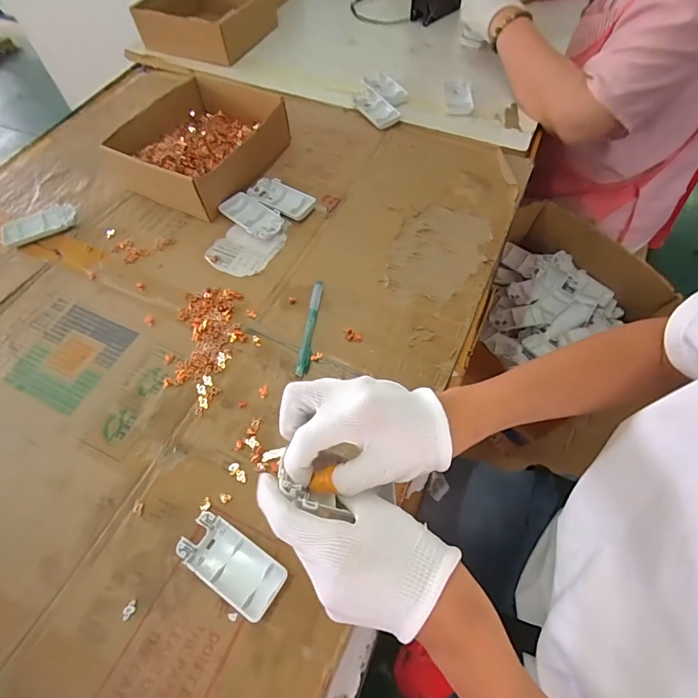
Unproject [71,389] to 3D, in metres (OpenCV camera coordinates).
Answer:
(-0.298, 0.044, 0.443)

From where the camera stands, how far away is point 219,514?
1.252ft

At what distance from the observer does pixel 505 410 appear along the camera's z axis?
0.325m

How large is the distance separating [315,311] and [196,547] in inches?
10.46

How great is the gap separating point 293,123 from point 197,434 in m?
0.504

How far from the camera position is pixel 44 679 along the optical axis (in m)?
0.317

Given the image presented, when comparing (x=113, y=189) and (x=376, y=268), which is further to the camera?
(x=113, y=189)

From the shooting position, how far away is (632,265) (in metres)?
0.710

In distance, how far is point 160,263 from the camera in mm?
531

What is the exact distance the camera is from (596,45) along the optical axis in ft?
2.098

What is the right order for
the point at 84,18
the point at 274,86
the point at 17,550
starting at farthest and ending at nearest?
the point at 84,18, the point at 274,86, the point at 17,550

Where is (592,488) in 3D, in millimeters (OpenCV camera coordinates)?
(212, 121, 358)

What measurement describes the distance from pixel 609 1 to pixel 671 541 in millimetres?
816

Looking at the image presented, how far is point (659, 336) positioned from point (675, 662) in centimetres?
24.3

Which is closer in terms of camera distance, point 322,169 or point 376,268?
point 376,268

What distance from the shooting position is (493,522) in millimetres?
506

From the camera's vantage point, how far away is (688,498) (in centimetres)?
28.1

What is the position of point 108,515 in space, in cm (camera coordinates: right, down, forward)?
(-22.1, 15.3, 37.8)

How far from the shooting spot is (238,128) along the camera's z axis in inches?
24.93

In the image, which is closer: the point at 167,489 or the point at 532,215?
the point at 167,489

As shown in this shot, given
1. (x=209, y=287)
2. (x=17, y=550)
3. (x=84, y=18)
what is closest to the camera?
(x=17, y=550)

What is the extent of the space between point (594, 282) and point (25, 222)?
0.934 metres

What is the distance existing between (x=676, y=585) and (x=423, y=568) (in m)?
0.173
